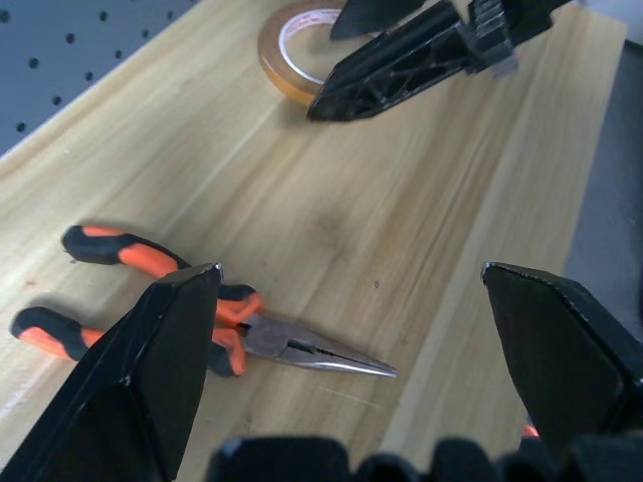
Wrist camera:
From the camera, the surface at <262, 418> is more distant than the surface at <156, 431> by 4 inches.
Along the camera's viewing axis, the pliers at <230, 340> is 6 inches out.
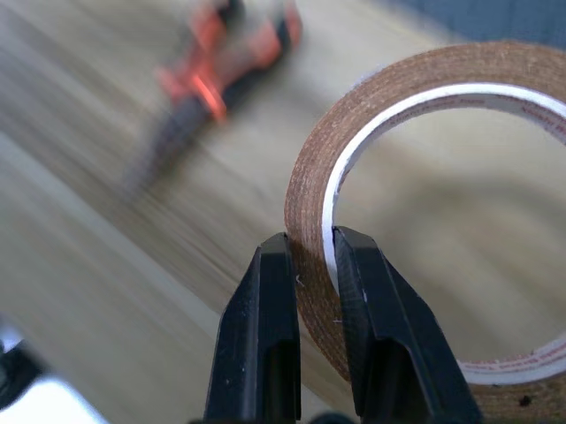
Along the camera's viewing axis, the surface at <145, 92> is 7 inches out.
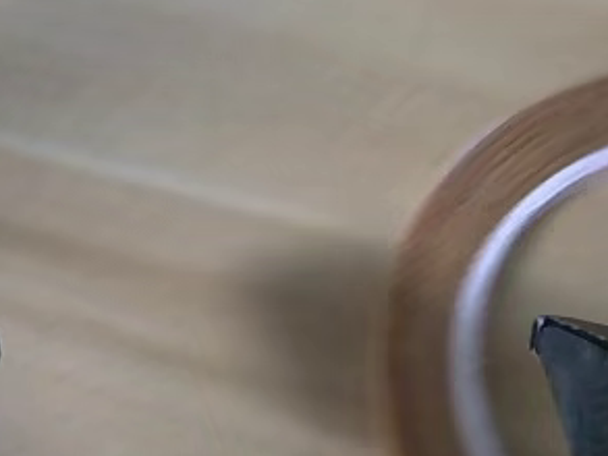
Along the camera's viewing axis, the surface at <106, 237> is 6 inches out.
